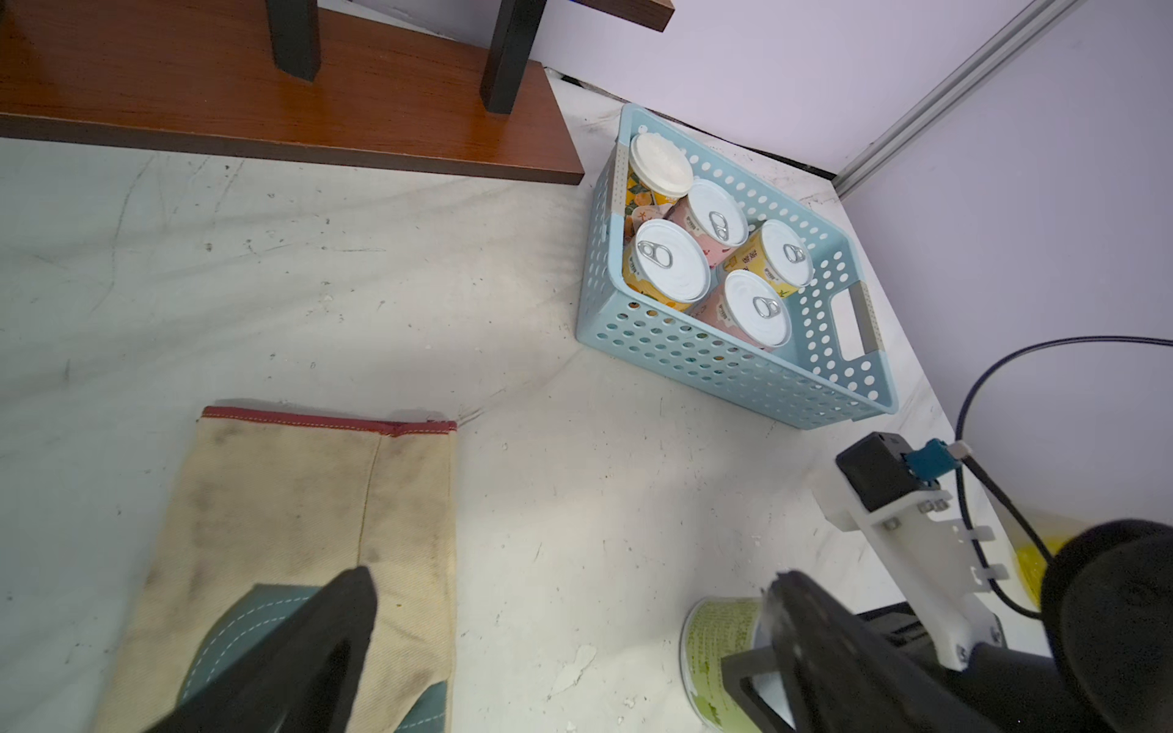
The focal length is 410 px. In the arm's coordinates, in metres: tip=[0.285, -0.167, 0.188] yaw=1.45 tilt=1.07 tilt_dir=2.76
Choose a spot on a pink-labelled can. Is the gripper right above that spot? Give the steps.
Pink-labelled can: pixel (743, 309)
Going straight down, the gripper lands at: (449, 612)
Offset right in the image ≈ 0.205 m
Offset up in the image ≈ 0.215 m
Image right, in the arm's axes = (cos(yaw), sin(yaw)) = (cos(1.45), sin(1.45)) = (0.121, 0.993)
Image up, in the arm's axes = (-sin(yaw), cos(yaw)) = (-0.993, 0.121)
Move = offset right × image right + offset up × image up = 0.205 × (0.121, 0.993) + 0.215 × (-0.993, 0.121) = (-0.189, 0.230) m
Goal = tip + move = (0.285, -0.167) + (-0.189, 0.230) = (0.096, 0.063) m
Distance to move = √((-0.189)² + 0.230²) = 0.298 m
Lined up (within 0.02 m)? 0.298 ≥ 0.02, so no
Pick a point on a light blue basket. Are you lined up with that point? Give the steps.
Light blue basket: pixel (800, 385)
Going straight down, the gripper lands at: (449, 612)
Offset right in the image ≈ 0.249 m
Offset up in the image ≈ 0.154 m
Image right, in the arm's axes = (cos(yaw), sin(yaw)) = (cos(1.45), sin(1.45)) = (0.121, 0.993)
Image up, in the arm's axes = (-sin(yaw), cos(yaw)) = (-0.993, 0.121)
Move = offset right × image right + offset up × image up = 0.249 × (0.121, 0.993) + 0.154 × (-0.993, 0.121) = (-0.123, 0.266) m
Goal = tip + move = (0.285, -0.167) + (-0.123, 0.266) = (0.162, 0.099) m
Distance to move = √((-0.123)² + 0.266²) = 0.293 m
Lined up (within 0.02 m)? 0.293 ≥ 0.02, so no
